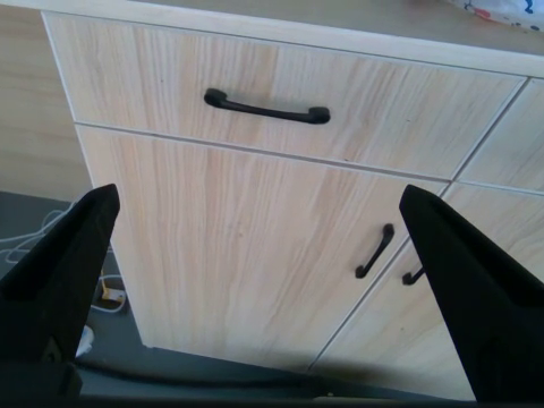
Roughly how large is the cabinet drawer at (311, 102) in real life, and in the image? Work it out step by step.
Physical size: about 44.3 cm
Opposite edges: (61, 68), (486, 127)
Apparent size = sqrt((486 - 61)^2 + (127 - 68)^2) = 429 px
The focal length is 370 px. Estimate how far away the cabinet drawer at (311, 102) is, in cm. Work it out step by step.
Depth = focal length * physical size / apparent size = 370 * 44.3 / 429 = 38.2 cm
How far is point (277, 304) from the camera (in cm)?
70.0
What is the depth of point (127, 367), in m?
0.97
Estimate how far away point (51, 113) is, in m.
0.93
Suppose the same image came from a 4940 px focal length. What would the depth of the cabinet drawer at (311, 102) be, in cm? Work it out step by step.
Depth = focal length * physical size / apparent size = 4940 * 44.3 / 429 = 510.1 cm
